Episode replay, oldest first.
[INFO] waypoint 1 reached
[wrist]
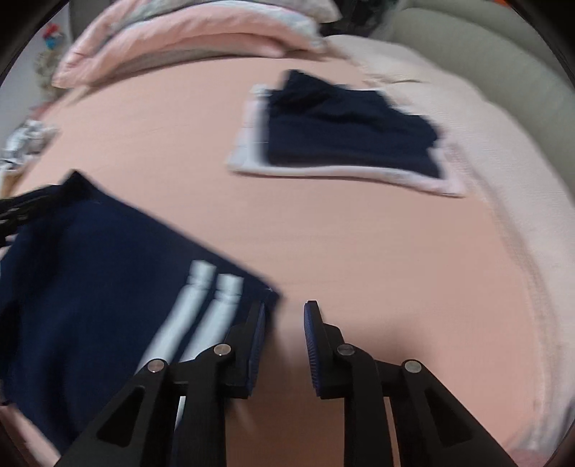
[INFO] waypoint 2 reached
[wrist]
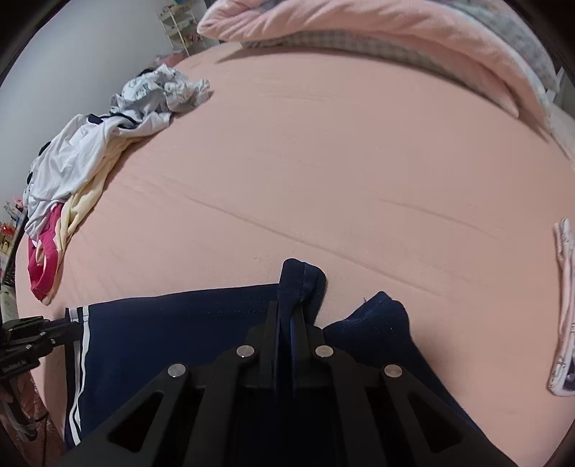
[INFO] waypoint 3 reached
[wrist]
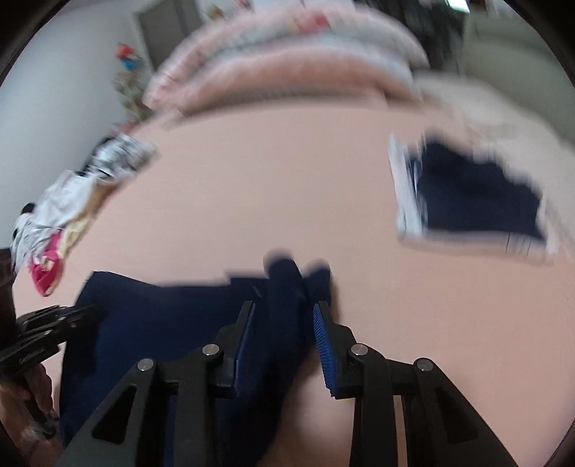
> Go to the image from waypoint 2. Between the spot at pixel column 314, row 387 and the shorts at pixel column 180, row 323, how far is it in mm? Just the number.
99
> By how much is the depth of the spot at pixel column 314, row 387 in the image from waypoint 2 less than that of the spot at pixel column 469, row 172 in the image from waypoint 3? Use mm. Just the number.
121
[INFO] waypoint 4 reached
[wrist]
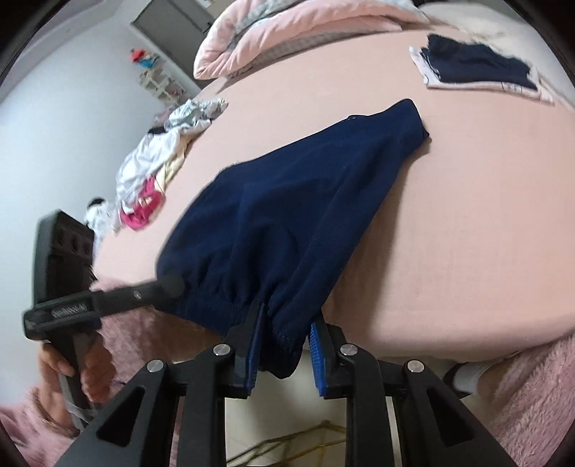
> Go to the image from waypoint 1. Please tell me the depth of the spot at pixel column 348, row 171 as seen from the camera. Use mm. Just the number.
190
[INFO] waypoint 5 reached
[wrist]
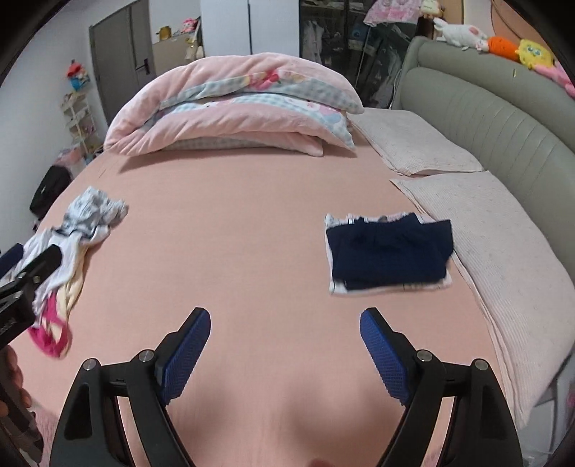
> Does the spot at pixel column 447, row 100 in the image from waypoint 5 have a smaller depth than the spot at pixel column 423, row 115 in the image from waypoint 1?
No.
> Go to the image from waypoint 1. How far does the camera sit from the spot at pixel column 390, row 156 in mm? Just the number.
190
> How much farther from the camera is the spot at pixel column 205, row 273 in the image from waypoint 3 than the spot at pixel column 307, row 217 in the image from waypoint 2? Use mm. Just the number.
62
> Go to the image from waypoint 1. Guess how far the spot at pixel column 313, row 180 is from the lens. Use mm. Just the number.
184
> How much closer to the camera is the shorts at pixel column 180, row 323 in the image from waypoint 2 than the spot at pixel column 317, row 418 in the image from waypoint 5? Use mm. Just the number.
94
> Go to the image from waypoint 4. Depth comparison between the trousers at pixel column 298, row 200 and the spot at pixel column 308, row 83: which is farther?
spot at pixel column 308, row 83
